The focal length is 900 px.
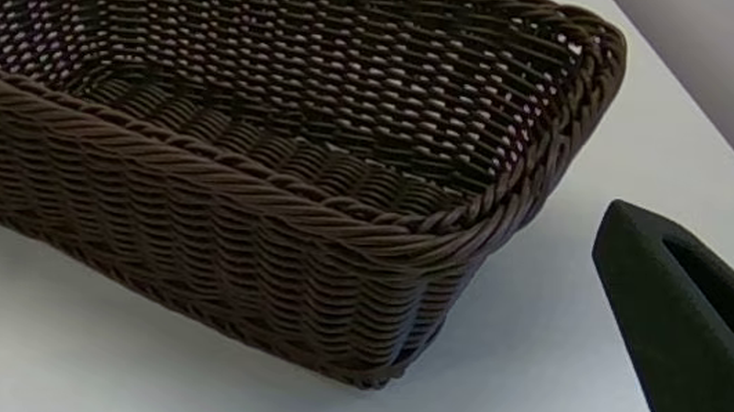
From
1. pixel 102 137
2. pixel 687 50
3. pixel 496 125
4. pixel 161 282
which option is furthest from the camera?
pixel 687 50

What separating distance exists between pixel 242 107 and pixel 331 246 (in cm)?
21.3

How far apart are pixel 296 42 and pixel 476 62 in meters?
0.093

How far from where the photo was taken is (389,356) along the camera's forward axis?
1.089ft

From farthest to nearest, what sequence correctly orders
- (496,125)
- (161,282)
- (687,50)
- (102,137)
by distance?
(687,50) → (496,125) → (161,282) → (102,137)

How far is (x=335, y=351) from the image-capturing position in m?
0.339

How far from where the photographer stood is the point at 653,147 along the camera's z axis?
0.522 metres

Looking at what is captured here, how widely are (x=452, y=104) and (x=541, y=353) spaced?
127 millimetres

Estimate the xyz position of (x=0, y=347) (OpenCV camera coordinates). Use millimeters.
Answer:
(-151, 58, 346)

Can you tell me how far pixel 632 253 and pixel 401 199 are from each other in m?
0.318

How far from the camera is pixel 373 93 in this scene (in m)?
0.458

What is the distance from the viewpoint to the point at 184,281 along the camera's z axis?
35.6cm

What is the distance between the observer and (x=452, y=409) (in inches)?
13.78

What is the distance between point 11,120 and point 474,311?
0.210 metres

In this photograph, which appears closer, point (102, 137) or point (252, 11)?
point (102, 137)

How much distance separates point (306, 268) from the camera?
31.3 centimetres

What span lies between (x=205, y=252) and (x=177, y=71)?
0.195 meters

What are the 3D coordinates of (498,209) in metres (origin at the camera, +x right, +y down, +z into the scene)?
(0.040, 0.002, 0.304)

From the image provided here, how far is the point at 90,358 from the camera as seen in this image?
1.138 ft

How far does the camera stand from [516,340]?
0.386 metres

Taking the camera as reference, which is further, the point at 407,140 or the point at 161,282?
the point at 407,140

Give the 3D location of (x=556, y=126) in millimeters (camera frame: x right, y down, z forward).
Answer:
(66, -28, 350)

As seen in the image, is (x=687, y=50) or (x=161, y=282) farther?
(x=687, y=50)
